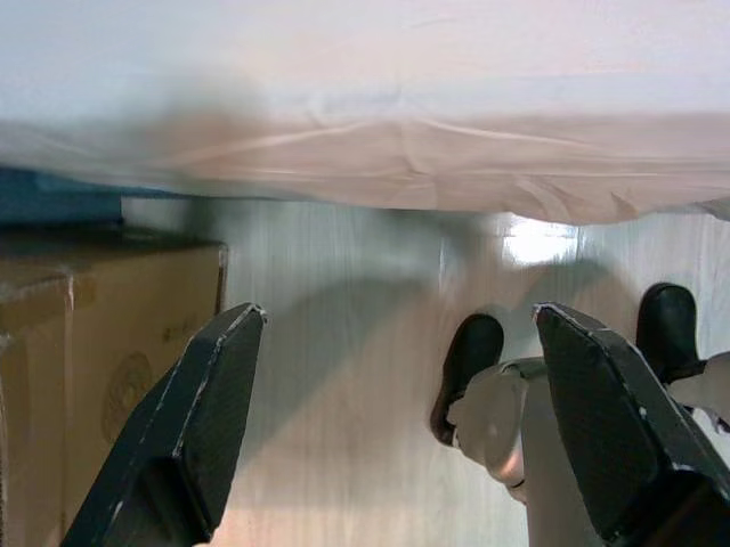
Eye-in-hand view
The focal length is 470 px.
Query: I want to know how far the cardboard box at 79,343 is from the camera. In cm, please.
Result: about 34 cm
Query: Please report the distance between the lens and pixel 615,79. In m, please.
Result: about 0.20 m
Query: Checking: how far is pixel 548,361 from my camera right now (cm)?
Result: about 11 cm
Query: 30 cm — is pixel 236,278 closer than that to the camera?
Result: no
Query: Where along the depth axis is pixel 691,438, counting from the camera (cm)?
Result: about 7 cm
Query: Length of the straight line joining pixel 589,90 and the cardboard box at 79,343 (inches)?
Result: about 14 in
